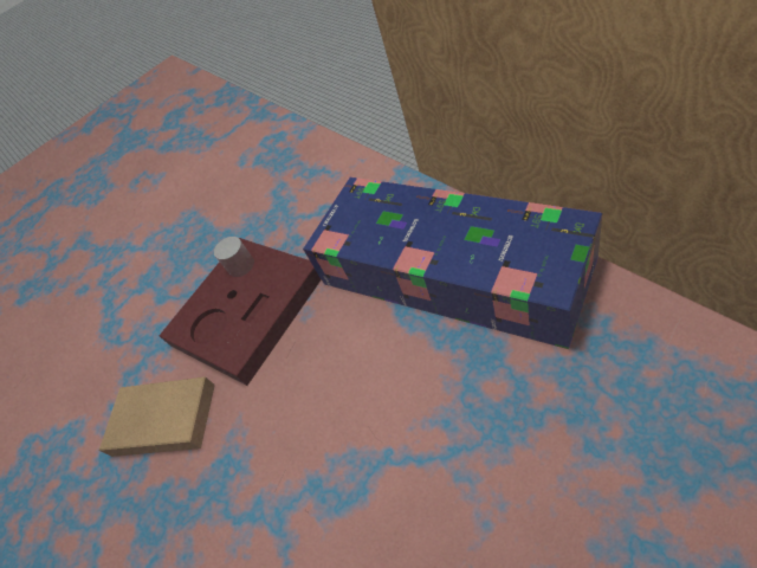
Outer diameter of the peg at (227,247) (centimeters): 2.1
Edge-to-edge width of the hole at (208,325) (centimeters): 2.8
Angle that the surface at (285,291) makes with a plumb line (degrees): 90
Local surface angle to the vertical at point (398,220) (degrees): 90
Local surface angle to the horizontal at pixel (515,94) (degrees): 90
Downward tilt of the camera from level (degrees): 50
